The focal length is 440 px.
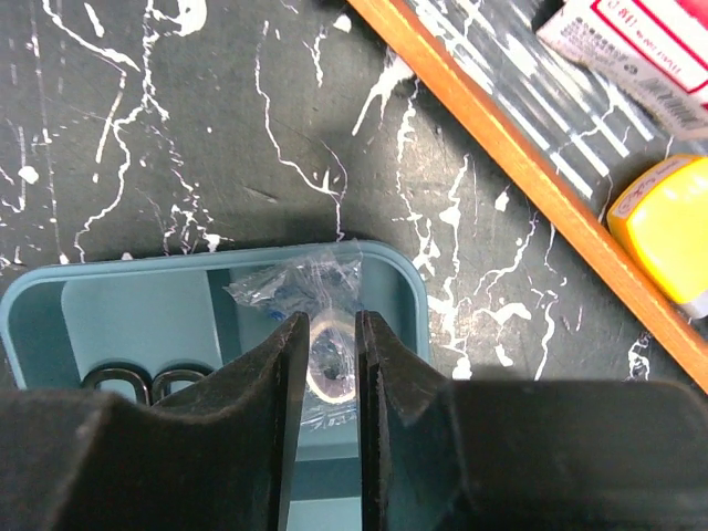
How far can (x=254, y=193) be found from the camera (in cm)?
17.2

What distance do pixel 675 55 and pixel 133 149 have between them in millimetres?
186

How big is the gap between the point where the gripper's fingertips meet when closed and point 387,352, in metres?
0.051

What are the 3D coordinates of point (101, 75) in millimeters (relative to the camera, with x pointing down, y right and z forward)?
(-72, -94, 160)

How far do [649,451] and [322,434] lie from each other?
0.605ft

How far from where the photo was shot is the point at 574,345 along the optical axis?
0.624ft

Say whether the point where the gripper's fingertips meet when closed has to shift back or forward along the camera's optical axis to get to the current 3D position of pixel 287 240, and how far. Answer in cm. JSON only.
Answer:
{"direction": "forward", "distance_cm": 2.8}

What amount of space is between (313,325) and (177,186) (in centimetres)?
7.7

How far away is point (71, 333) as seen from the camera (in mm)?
181

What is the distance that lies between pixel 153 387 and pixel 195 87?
125 millimetres

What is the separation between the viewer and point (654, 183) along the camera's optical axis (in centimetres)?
15.4

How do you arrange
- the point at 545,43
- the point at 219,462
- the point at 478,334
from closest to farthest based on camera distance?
1. the point at 219,462
2. the point at 545,43
3. the point at 478,334

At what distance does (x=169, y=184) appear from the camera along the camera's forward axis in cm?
17.1

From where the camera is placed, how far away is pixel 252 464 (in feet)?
0.225

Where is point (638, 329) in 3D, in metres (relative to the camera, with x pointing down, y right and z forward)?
(0.026, 0.124, 0.188)

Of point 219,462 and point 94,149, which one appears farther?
point 94,149

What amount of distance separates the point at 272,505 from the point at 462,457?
69mm

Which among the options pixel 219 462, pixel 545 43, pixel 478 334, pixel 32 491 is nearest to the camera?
pixel 32 491

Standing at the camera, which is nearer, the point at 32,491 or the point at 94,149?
the point at 32,491

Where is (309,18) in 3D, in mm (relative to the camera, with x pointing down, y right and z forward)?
(-91, -17, 157)

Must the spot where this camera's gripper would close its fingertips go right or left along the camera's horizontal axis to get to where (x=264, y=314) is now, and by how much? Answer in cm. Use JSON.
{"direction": "left", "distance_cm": 3.0}

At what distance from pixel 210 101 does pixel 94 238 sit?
7.4cm

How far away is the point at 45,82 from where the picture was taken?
16.1cm

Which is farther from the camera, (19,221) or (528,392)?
(19,221)

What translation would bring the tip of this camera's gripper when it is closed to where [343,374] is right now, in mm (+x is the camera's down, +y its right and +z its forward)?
(23, 4, 14)

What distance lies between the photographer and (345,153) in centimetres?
16.9

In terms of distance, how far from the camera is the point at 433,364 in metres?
0.192
